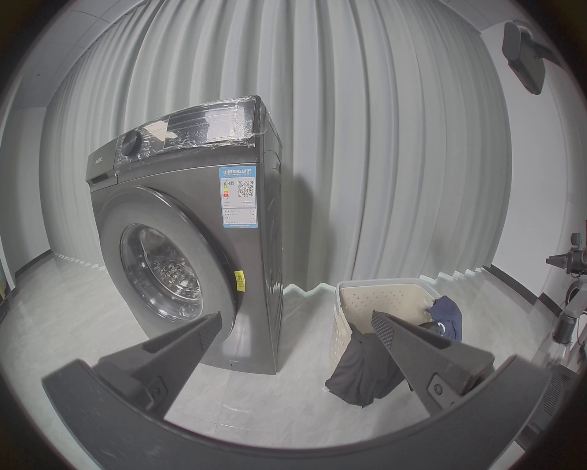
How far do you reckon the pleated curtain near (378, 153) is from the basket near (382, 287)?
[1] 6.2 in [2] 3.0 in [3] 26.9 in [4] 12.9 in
3
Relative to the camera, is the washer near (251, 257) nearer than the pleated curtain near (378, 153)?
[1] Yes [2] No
1
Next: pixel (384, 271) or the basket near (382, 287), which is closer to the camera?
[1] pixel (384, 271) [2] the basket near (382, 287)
2
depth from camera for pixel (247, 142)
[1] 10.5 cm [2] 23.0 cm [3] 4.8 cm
2
